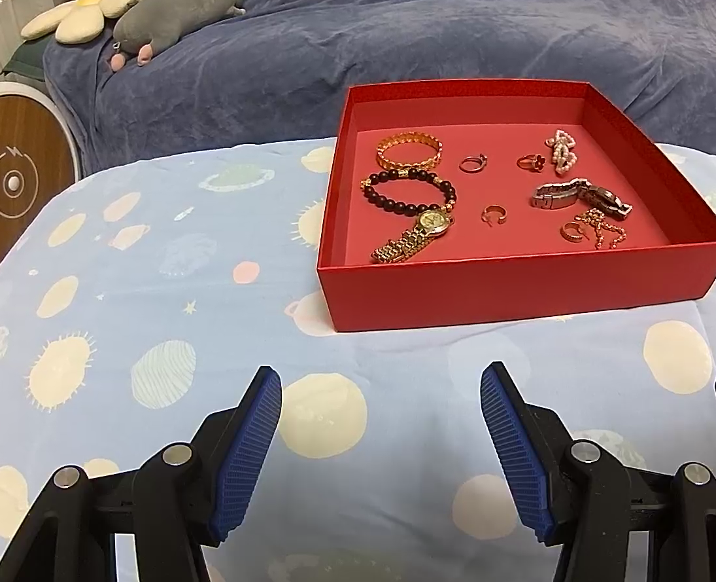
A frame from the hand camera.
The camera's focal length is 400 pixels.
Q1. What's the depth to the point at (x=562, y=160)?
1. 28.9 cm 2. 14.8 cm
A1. 1

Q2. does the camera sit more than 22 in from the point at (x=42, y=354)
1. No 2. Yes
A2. 1

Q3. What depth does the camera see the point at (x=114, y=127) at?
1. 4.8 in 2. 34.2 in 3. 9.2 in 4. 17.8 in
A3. 2

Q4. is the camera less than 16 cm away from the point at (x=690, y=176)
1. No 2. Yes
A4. 1

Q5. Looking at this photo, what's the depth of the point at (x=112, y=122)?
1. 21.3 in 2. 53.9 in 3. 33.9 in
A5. 3

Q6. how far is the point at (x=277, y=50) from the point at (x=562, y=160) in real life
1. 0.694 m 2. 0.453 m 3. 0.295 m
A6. 1

